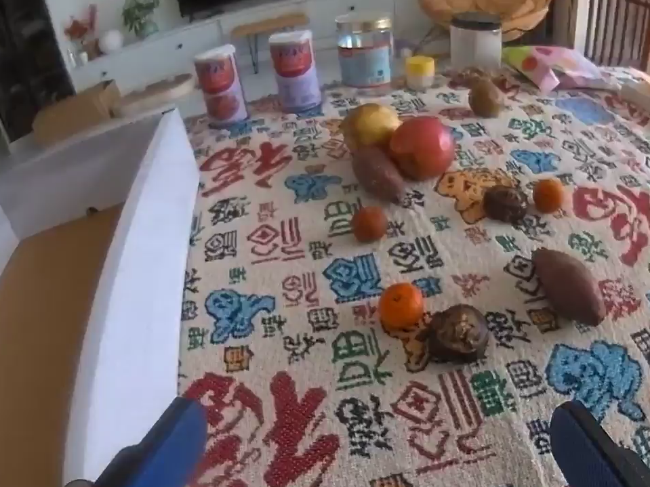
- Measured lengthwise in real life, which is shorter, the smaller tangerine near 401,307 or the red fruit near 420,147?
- The smaller tangerine
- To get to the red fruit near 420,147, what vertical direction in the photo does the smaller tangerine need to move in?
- Up
